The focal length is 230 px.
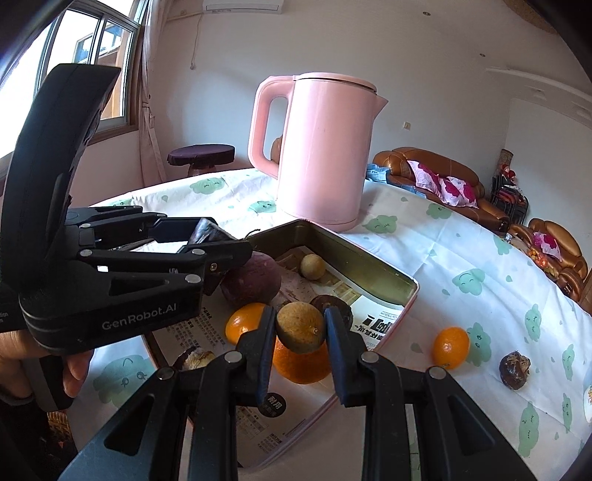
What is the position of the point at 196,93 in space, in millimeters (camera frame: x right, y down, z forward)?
(-1027, -1621, 1676)

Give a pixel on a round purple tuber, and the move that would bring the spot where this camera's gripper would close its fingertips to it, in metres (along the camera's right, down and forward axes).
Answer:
(254, 283), offset (-0.035, -0.015, 0.038)

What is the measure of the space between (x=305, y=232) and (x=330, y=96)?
0.587ft

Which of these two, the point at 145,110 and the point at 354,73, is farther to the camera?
the point at 354,73

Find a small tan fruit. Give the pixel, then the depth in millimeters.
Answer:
(313, 266), 224 millimeters

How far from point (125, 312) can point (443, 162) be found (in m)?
3.251

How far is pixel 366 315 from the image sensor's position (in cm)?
20.2

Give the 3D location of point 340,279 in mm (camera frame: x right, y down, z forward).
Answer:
(45, 26, 242)

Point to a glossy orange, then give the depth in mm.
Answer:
(302, 365), 124 mm

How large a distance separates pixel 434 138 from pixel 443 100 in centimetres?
61.5

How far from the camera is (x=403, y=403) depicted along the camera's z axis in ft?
0.166

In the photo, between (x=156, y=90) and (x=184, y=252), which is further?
(x=156, y=90)

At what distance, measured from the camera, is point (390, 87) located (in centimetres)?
197.4

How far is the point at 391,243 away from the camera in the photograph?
322 millimetres

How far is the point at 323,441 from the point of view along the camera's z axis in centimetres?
10.8

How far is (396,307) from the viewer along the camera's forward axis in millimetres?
204

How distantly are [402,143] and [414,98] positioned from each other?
65.0 centimetres

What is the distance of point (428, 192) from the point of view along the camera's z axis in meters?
1.897

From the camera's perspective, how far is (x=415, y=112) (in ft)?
7.142

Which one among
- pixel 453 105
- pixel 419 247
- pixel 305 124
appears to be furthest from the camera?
pixel 453 105
